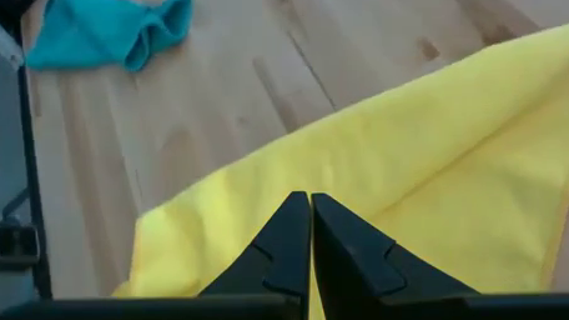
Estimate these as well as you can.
What is the depth value of the spot at column 255, row 148 in metres?
0.359 metres
What is the depth value of the spot at column 496, row 10 in metres?
0.287 metres
What is the depth value of the spot at column 527, row 205 in metres?
0.250 metres
What is the depth value of the spot at column 87, row 33 in metres?
0.509 metres
What is the depth value of the spot at column 119, row 0 in metres?
0.488 metres
What is the depth value of the spot at column 40, row 99 in metres?
0.555 metres
How far from the camera would you say the spot at column 275, row 20 is in metres?
0.384 metres
how far apart the spot at column 527, row 205 and the spot at column 496, row 10
(Unit: metres)
0.140 metres
